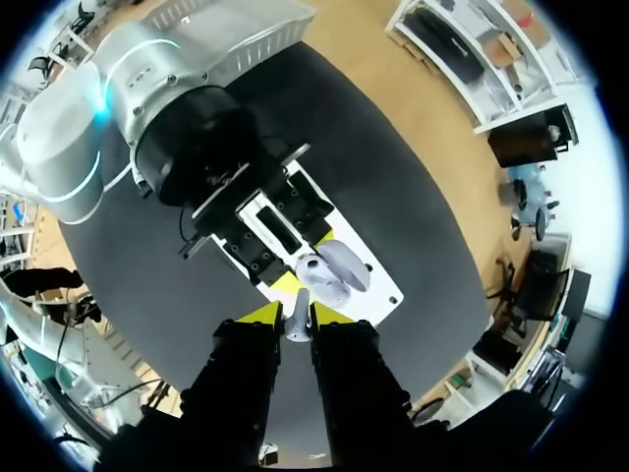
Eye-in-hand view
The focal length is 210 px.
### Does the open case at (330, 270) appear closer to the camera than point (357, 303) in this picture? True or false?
True.

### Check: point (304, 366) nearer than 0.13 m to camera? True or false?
False.

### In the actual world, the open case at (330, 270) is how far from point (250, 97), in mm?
I get 287 mm.

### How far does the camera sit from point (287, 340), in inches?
The camera is 11.9 in from point (287, 340).

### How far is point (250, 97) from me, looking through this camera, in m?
0.274 m from the camera.

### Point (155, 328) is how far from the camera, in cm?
That's 27.3 cm.

